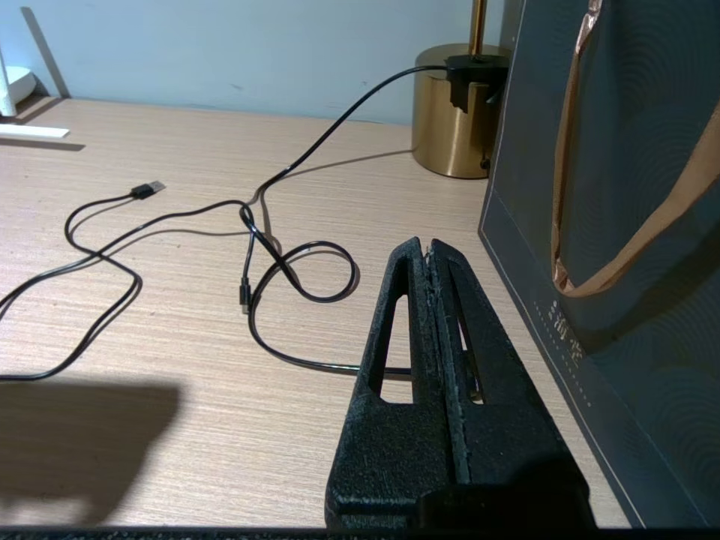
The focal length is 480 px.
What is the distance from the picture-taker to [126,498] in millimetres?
278

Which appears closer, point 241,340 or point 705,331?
point 705,331

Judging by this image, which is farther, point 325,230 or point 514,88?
point 325,230

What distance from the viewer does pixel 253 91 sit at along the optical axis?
0.619 m

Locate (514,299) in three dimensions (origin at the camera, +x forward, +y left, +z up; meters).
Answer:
(0.386, -0.126, -0.024)

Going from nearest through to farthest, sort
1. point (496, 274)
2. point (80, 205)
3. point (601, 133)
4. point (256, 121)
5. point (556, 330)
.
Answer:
point (601, 133) → point (556, 330) → point (496, 274) → point (80, 205) → point (256, 121)

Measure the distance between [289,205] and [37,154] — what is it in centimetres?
30.8

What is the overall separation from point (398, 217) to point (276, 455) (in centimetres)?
25.4

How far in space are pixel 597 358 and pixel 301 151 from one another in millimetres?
397

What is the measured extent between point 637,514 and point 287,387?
0.221 m

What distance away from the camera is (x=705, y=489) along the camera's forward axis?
0.676 ft

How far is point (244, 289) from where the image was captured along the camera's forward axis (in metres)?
0.391

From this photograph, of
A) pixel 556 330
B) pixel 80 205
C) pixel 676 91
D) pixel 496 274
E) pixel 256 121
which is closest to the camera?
pixel 676 91

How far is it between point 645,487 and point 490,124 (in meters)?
0.343

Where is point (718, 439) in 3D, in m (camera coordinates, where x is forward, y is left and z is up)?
(0.195, -0.152, -0.072)

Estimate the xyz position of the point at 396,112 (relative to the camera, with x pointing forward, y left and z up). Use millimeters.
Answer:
(605, -47, 195)

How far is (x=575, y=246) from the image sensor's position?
0.931ft

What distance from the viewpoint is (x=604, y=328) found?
26.8cm

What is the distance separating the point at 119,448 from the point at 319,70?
0.460 m

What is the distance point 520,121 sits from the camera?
333 millimetres

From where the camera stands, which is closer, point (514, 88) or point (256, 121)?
point (514, 88)

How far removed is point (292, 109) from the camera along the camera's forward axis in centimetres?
62.6

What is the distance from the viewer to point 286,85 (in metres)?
0.606
